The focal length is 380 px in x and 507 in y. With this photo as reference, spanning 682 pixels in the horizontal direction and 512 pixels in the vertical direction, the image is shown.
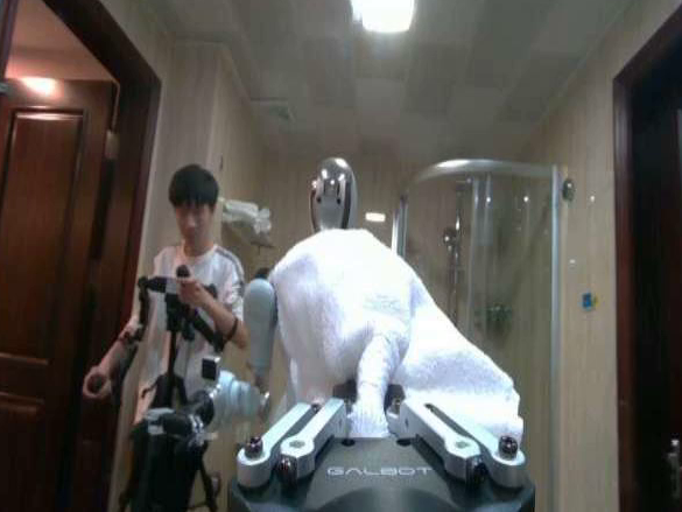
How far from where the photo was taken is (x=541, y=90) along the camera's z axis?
2.146m

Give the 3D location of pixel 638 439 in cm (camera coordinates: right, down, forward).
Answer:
(112.4, 51.9, 138.2)

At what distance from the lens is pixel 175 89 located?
2.051 metres

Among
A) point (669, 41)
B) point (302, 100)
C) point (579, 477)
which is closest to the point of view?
point (669, 41)

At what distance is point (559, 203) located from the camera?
2066 millimetres

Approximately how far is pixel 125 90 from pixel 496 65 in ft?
6.347

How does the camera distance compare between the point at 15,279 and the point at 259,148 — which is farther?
the point at 259,148

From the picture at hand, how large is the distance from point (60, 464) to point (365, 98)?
2.133 meters

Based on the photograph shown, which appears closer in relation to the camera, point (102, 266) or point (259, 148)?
point (102, 266)

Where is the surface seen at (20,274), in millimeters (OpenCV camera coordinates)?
(-1534, 68, 1822)

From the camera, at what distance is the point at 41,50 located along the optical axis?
1.919 m

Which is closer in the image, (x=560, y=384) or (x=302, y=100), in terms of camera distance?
(x=560, y=384)

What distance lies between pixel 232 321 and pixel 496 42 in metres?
1.614

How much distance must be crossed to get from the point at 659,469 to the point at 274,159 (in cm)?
260.7

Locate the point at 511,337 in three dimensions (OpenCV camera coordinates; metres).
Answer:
(1.004, 0.359, 2.191)

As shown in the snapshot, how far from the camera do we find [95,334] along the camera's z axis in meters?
1.798

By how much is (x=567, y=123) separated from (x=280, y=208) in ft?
6.371

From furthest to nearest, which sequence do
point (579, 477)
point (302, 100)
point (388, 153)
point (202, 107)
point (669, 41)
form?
point (388, 153) → point (302, 100) → point (202, 107) → point (579, 477) → point (669, 41)

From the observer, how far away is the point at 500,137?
2561 millimetres

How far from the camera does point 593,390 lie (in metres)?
1.628

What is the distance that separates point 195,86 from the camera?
2050mm

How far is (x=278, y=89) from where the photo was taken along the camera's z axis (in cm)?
235.2

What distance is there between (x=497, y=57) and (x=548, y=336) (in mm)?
1138
